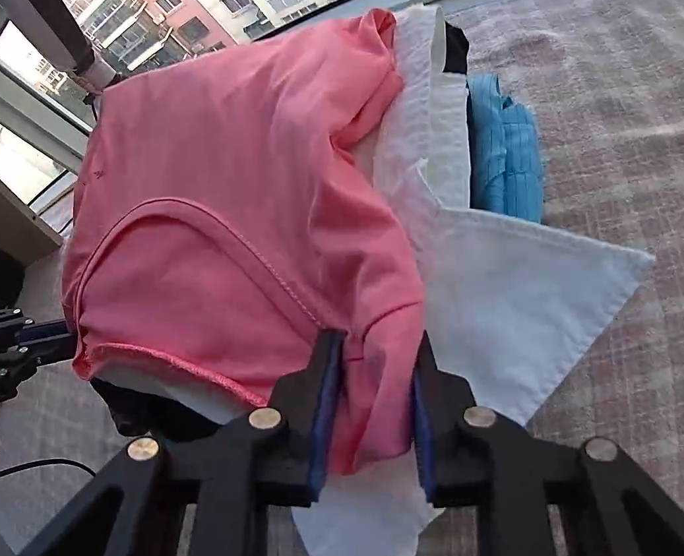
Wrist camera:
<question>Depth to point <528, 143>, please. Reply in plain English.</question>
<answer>Roughly 20.4 centimeters from the viewpoint.</answer>
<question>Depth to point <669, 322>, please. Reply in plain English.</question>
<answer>Roughly 17.4 centimeters from the viewpoint.</answer>
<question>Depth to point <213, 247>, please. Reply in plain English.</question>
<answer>Roughly 17.1 centimeters from the viewpoint.</answer>
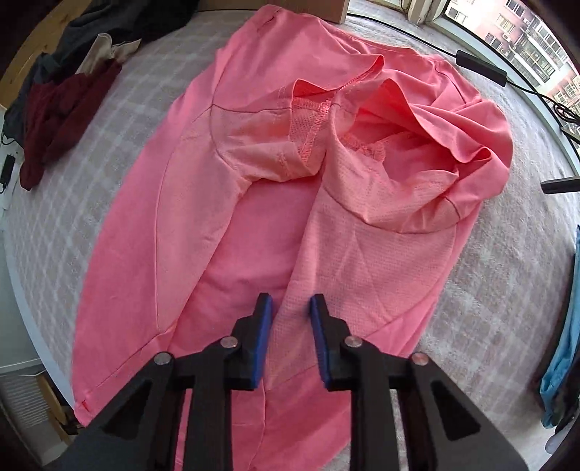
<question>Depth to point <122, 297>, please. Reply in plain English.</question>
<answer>Roughly 13.4 centimeters from the viewpoint.</answer>
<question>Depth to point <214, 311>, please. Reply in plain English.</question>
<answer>Roughly 12.9 centimeters from the viewpoint.</answer>
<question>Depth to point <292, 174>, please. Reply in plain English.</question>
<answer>Roughly 13.3 centimeters from the viewpoint.</answer>
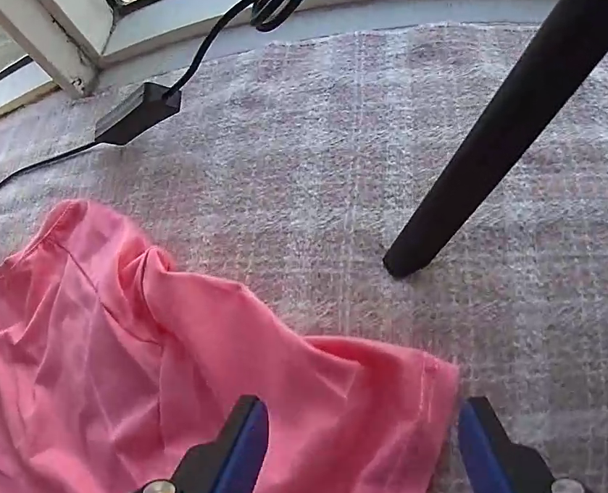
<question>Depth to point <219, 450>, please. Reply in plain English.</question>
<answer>Roughly 9.1 centimeters from the viewpoint.</answer>
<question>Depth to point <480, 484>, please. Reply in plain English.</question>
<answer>Roughly 8.8 centimeters from the viewpoint.</answer>
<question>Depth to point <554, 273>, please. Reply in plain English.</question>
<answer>Roughly 15.1 centimeters from the viewpoint.</answer>
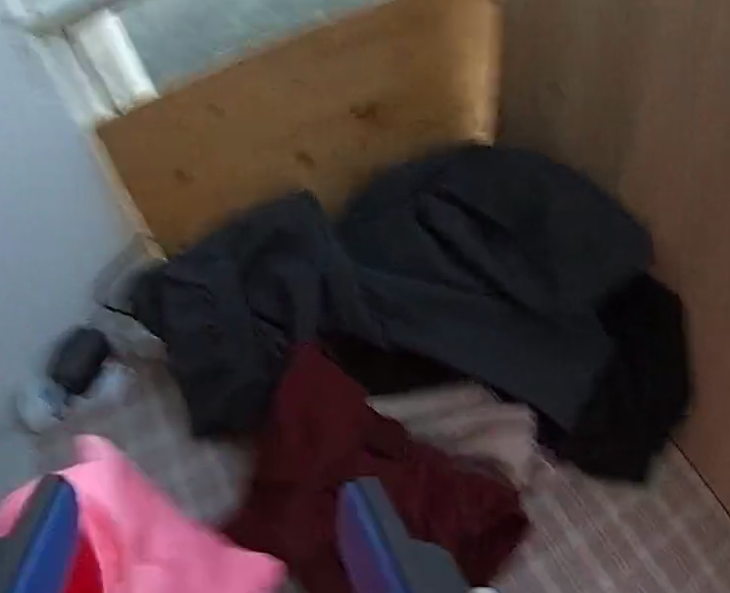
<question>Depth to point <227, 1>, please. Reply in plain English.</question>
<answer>Roughly 56.6 centimeters from the viewpoint.</answer>
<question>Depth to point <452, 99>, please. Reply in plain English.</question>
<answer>Roughly 63.6 centimeters from the viewpoint.</answer>
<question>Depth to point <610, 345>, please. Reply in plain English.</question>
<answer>Roughly 50.1 centimeters from the viewpoint.</answer>
